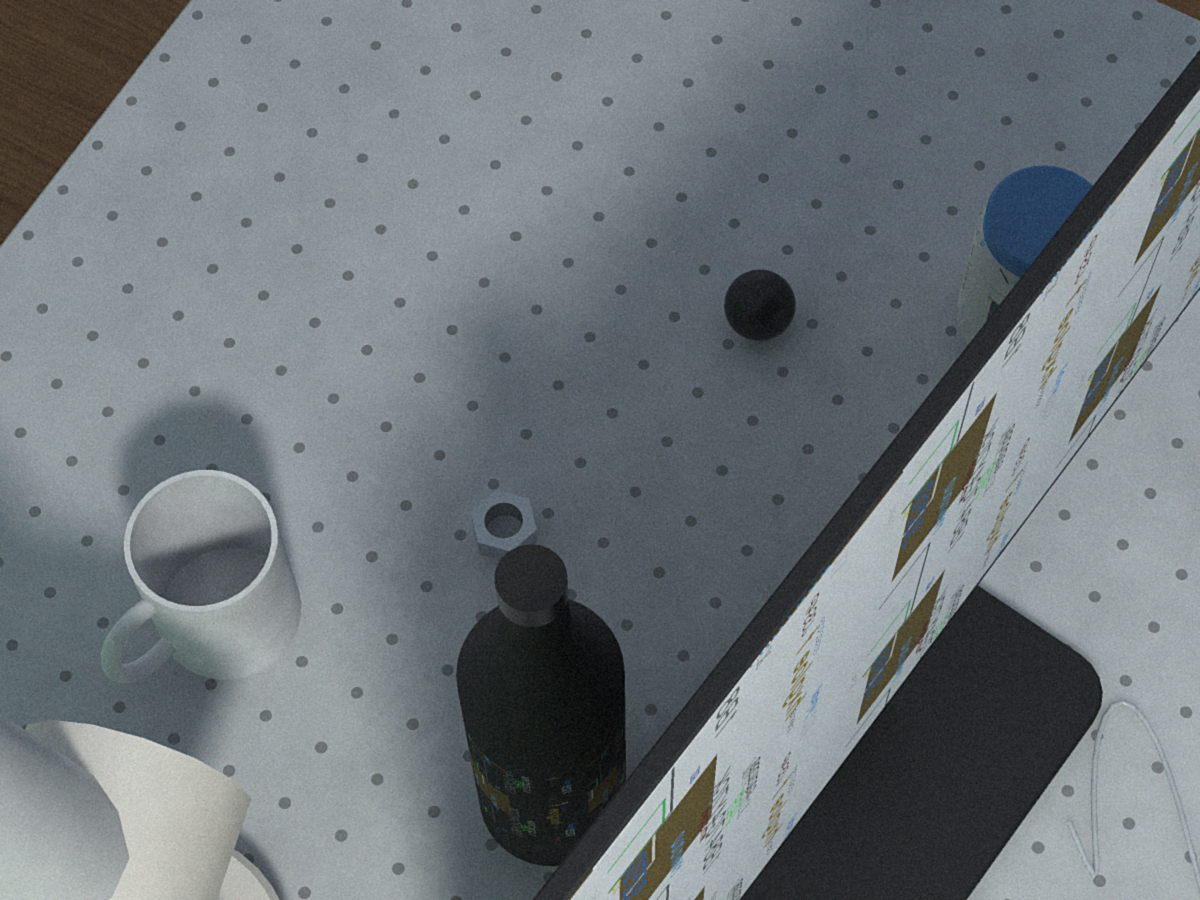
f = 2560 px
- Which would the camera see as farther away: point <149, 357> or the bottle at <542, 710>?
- Point <149, 357>, by depth.
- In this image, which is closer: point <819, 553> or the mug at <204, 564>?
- Point <819, 553>, it seems.
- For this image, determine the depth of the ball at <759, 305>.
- It's about 1.40 m away.
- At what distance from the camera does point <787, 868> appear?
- Maybe 1.29 m.
